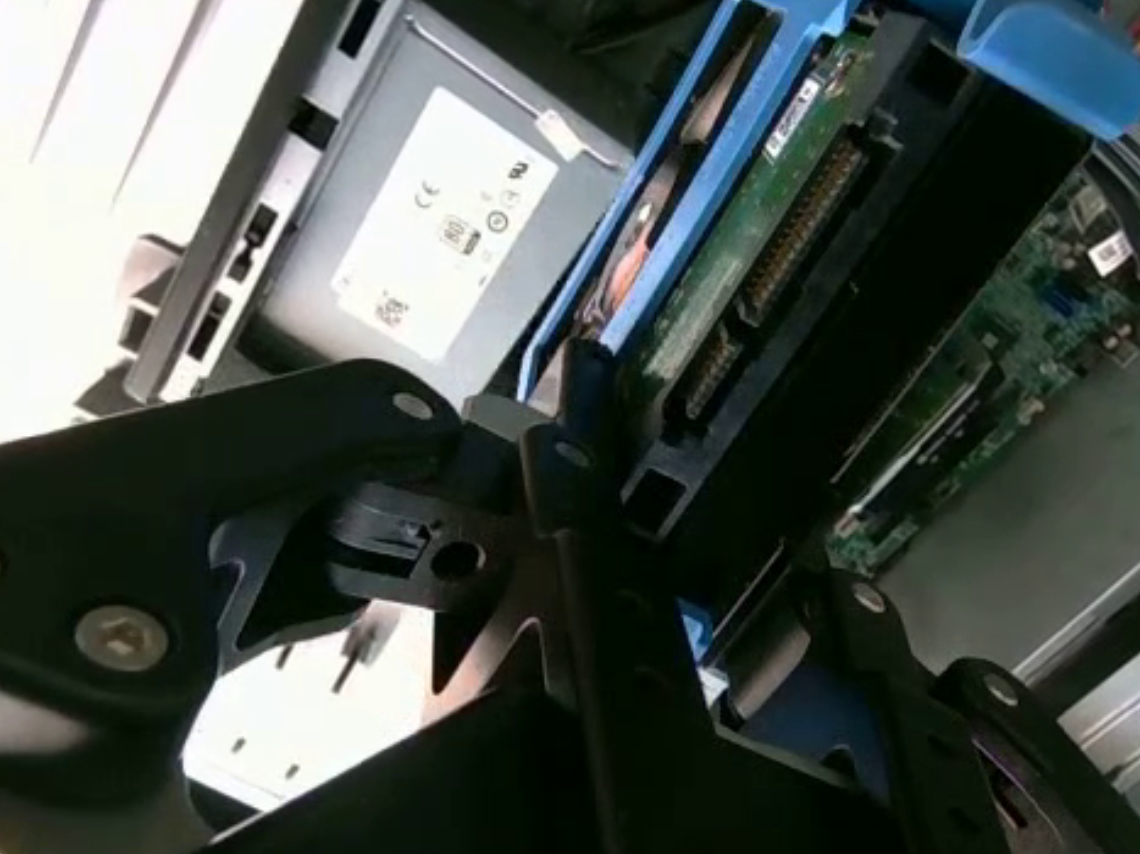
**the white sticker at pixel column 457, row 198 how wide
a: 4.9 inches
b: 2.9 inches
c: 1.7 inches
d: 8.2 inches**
c

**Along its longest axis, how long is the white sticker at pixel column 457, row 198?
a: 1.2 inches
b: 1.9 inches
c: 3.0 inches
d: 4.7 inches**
c

